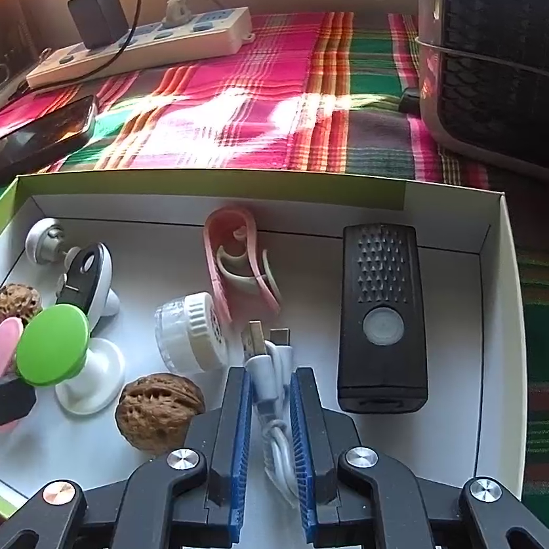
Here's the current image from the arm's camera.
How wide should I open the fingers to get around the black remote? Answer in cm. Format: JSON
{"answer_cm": 2.6}
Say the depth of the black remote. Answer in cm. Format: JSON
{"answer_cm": 12.3}
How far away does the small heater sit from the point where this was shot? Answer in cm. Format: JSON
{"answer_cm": 11.8}
